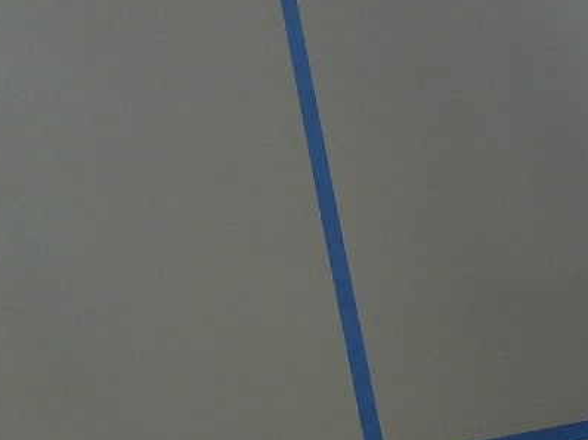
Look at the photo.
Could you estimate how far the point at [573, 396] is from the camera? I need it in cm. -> 34.8 centimeters
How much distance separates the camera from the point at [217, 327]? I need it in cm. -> 38.5 centimeters
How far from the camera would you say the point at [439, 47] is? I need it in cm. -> 41.3 centimeters
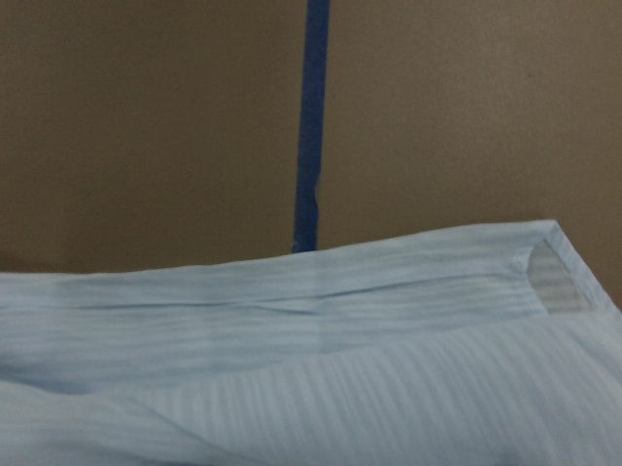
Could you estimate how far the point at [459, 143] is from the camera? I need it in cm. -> 18.6 centimeters
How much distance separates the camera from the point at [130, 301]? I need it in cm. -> 18.0 centimeters
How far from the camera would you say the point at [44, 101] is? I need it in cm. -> 19.9 centimeters
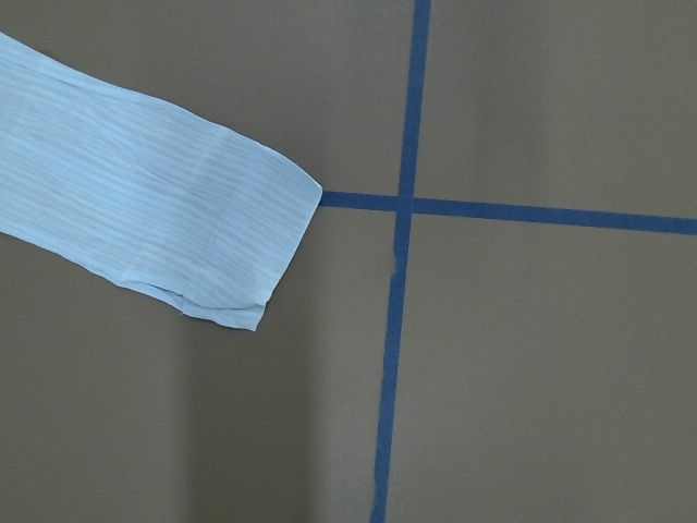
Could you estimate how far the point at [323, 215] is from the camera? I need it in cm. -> 32.1 centimeters
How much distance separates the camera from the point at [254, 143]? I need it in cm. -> 31.9 centimeters
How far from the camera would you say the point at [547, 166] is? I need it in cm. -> 31.1 centimeters
